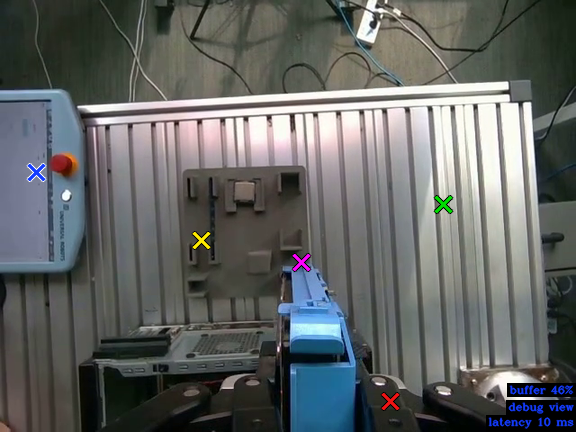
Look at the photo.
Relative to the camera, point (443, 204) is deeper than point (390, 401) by 20.2 inches.
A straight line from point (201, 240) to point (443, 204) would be 16.5 inches long.
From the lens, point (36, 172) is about 22.6 inches away.
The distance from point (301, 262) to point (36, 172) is 18.0 inches.
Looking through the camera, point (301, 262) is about 23.6 inches away.
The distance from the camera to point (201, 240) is 23.6 inches.
